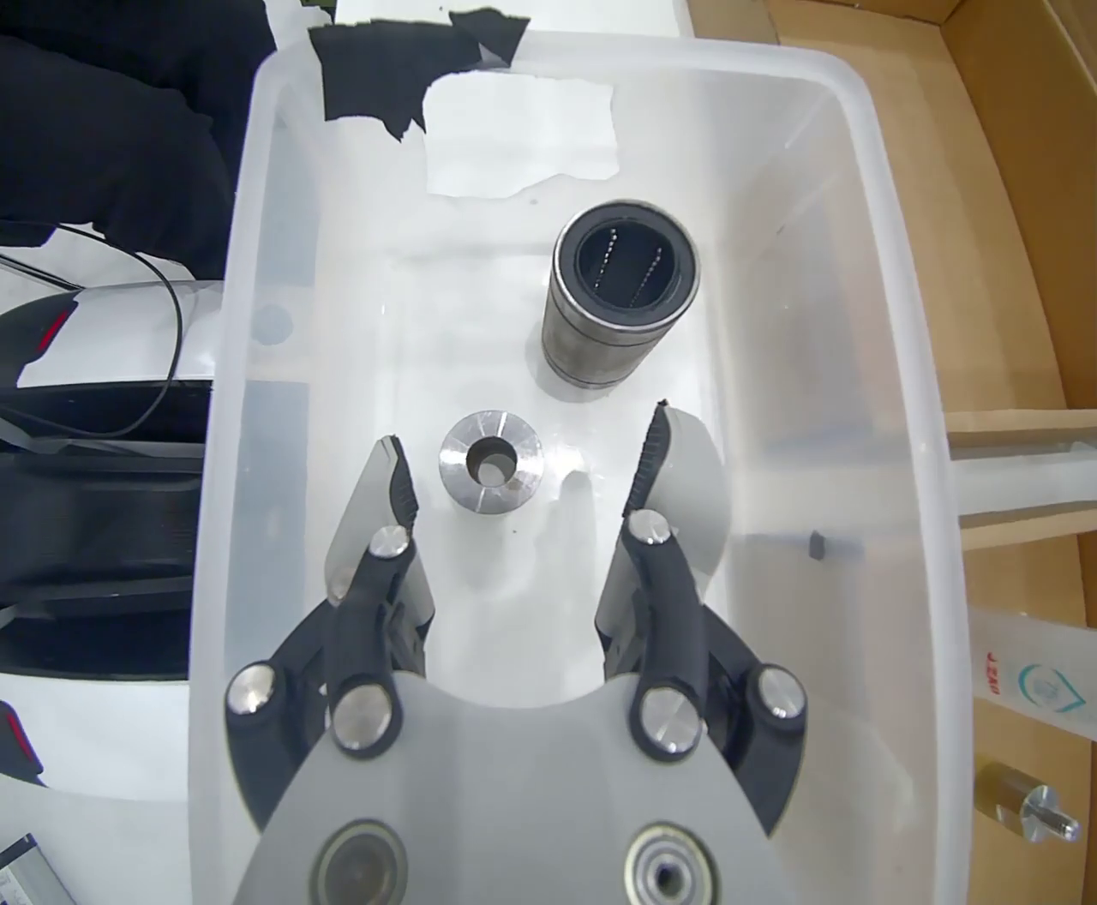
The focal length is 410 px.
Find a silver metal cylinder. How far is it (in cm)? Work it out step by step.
Location: (626, 272)
Endpoints: (556, 244), (661, 337)
Size in the image = √((661 - 556)² + (337 - 244)²) = 140 px
True size ≈ 4.9 cm
Depth = focal length × true size / size in the image = 410 × 4.9 / 140 = 14.4 cm
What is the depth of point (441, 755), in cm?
5.3
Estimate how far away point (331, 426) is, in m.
0.191
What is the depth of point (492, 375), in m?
0.205
